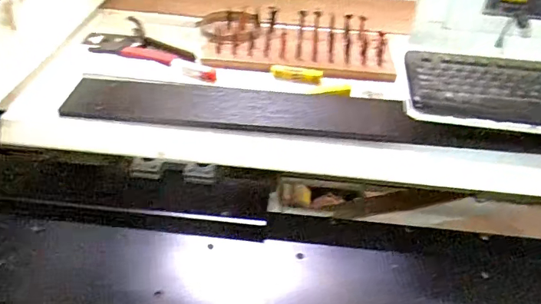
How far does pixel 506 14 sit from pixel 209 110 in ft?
1.793

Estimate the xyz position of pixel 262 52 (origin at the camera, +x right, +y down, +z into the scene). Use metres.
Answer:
(-0.016, -0.202, 0.897)

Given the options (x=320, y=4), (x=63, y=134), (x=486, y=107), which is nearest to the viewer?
(x=486, y=107)

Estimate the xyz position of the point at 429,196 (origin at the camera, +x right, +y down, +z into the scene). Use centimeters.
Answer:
(48.2, 13.4, 133.0)

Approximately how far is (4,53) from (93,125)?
18.4cm

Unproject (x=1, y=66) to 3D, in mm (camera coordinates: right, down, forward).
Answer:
(-440, -140, 724)

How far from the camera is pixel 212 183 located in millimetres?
761

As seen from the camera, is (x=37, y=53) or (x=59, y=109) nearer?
(x=59, y=109)

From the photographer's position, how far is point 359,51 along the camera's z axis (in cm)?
90.3

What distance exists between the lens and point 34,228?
70.4 cm

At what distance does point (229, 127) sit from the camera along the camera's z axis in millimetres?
769

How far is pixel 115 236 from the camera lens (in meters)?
0.718

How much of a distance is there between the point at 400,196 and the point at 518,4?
743mm

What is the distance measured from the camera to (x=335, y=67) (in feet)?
2.869

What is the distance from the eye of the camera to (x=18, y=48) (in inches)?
30.03

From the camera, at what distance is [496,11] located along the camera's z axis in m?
0.777

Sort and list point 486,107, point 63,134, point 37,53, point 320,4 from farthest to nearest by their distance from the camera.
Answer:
point 320,4
point 37,53
point 63,134
point 486,107

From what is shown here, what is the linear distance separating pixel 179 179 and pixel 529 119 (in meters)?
0.557

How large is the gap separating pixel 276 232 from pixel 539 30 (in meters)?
1.076

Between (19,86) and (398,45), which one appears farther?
(398,45)

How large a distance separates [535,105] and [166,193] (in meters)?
0.598

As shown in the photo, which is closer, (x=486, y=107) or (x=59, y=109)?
(x=486, y=107)

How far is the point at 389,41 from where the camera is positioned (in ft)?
2.942
